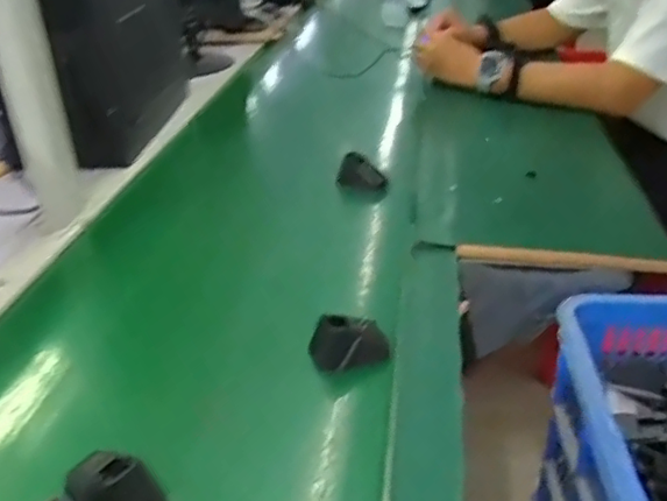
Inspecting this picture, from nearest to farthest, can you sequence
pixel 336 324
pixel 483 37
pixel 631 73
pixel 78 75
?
1. pixel 336 324
2. pixel 78 75
3. pixel 631 73
4. pixel 483 37

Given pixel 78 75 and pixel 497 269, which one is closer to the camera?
pixel 497 269

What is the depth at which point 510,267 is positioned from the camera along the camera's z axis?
2.489 ft

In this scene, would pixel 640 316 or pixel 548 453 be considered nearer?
pixel 640 316

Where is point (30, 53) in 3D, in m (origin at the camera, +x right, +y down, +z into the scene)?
(-0.335, -0.218, 0.736)

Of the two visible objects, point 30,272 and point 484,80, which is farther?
point 484,80

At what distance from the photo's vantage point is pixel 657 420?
0.616 m

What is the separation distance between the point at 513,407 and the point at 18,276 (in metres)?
0.998

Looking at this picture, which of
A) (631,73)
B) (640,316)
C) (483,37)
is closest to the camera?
(640,316)

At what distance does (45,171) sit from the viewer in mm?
783

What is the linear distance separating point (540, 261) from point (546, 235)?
0.551m

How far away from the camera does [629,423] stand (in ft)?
2.041

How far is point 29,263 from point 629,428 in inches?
25.35

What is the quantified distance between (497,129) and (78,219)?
0.781 meters

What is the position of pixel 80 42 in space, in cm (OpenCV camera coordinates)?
(-34.8, -28.6, 91.7)

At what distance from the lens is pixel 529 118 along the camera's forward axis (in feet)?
3.892

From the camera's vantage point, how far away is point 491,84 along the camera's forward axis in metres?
1.217

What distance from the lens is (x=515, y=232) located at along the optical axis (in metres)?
1.307

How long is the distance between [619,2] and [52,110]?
48.26 inches

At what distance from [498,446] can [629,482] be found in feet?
2.792

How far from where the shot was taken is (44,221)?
0.797 meters

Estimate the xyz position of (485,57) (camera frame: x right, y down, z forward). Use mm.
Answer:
(294, -371, 1282)

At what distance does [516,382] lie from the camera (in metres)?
1.394
